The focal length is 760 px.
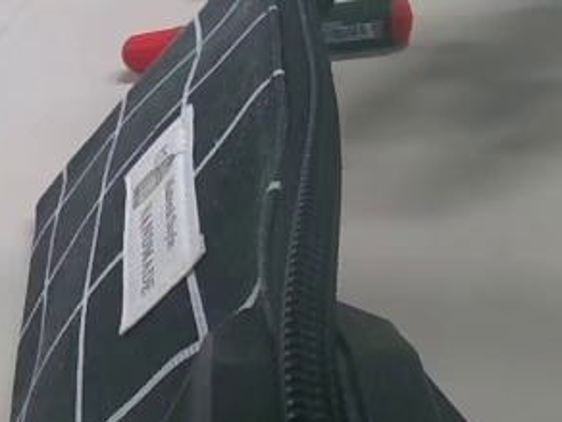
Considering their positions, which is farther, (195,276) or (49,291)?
(49,291)

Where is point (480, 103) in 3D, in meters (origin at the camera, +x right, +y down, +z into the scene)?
(0.064, -0.035, 0.257)

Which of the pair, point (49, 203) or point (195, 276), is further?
point (49, 203)

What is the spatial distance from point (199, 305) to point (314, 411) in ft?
0.190

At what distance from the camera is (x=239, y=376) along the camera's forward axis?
0.071m

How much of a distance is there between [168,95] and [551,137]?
0.116 meters

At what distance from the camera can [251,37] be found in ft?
0.533

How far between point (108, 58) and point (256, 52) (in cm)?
22.9

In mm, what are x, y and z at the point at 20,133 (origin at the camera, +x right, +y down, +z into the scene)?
(-113, -34, 328)

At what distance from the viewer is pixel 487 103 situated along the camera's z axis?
0.841 ft

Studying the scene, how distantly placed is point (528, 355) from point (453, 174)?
72mm

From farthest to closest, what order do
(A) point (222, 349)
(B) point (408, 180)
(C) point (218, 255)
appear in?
(B) point (408, 180) → (C) point (218, 255) → (A) point (222, 349)

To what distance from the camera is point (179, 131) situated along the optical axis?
6.72 inches

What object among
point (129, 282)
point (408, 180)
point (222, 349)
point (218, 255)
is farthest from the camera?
point (408, 180)

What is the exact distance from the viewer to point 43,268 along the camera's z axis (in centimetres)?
22.1

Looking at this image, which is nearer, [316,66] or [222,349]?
[222,349]

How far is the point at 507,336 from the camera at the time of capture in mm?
178

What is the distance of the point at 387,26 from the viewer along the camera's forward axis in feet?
0.931

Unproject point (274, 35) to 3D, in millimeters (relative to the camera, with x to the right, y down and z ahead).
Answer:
(-2, -34, 152)

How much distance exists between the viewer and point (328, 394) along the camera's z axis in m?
0.069

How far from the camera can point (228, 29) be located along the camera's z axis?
0.176 metres

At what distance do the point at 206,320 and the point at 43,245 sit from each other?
131 mm
